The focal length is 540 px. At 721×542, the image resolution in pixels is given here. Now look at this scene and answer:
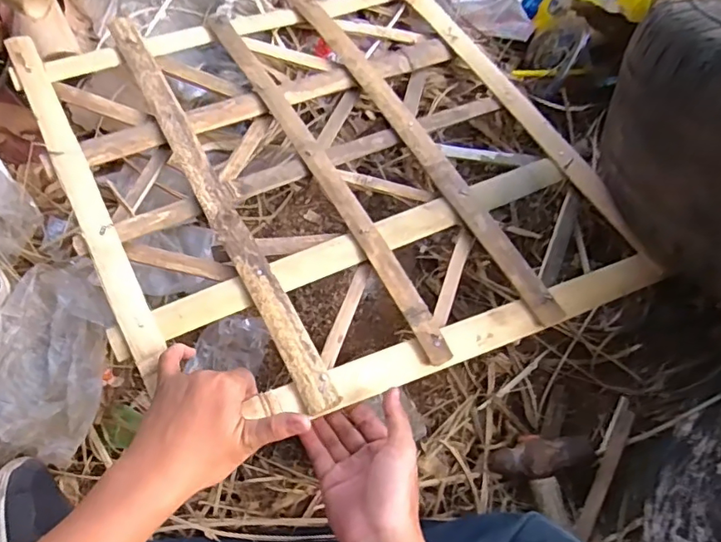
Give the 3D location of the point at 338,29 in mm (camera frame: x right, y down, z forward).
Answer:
(-34, -295, 707)

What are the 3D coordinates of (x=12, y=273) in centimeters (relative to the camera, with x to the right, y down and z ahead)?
(-39.6, 0.2, 56.3)

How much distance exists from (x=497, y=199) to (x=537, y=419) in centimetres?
23.5

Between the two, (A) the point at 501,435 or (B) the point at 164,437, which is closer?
(B) the point at 164,437

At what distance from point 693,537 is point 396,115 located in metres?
0.48

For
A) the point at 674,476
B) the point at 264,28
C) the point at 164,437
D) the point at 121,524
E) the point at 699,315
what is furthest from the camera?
the point at 264,28

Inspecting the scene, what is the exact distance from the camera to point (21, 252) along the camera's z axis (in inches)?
22.33

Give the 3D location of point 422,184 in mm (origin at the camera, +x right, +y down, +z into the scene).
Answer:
(68, -100, 676)

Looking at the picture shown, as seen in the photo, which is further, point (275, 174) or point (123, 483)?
point (275, 174)

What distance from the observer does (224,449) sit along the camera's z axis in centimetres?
36.2

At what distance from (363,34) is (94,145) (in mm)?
383

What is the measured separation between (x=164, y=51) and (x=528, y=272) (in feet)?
1.62

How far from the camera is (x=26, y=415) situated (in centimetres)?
48.4

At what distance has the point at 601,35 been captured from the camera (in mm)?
759

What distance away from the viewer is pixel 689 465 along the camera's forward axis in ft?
1.59

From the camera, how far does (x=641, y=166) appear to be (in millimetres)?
512

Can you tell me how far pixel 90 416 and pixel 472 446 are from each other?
400 mm

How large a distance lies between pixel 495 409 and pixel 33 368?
0.49m

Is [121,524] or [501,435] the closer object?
[121,524]

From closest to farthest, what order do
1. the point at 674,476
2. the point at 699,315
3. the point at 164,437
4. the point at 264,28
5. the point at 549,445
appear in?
the point at 164,437, the point at 674,476, the point at 549,445, the point at 699,315, the point at 264,28

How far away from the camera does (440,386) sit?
1.913 ft

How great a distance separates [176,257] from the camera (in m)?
0.50

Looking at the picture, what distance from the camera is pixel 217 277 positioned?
50.3 cm
